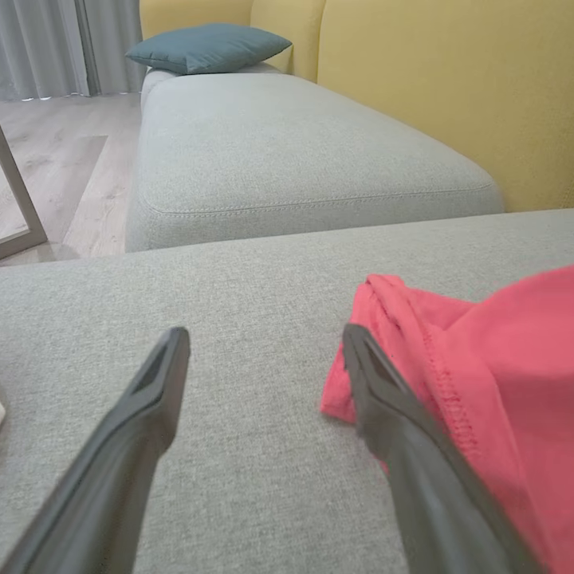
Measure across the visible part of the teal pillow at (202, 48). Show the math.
Physical span ≈ 64.2 cm
Endpoints: (127, 52), (290, 44)
Apparent span = sqrt((290 - 127)^2 + (52 - 44)^2) = 163 px
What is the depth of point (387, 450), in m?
0.081
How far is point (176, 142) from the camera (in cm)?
65.2
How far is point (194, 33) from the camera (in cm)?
147.7
